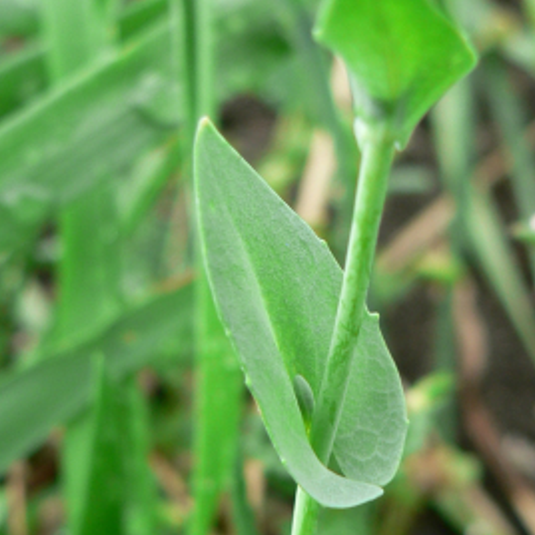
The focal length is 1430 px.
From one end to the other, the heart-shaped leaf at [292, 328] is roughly 3.5 cm.
